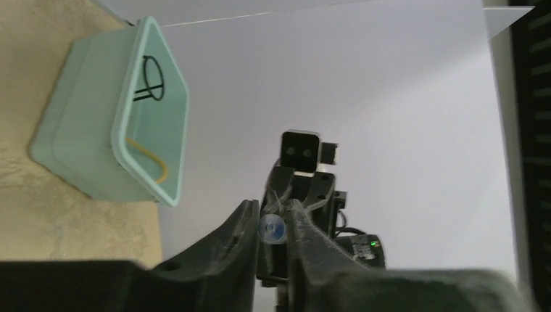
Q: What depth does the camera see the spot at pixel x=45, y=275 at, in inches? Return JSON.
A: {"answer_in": 1.3}
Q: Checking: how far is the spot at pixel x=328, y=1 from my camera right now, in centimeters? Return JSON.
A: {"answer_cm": 79.3}
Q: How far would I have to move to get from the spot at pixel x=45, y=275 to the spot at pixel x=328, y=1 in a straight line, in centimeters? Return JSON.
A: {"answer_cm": 87.9}
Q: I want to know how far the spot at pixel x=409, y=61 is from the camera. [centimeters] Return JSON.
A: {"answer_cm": 79.6}
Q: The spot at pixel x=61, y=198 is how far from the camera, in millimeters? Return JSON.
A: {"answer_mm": 493}
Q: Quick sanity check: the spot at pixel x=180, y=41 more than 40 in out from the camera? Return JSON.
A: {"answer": false}
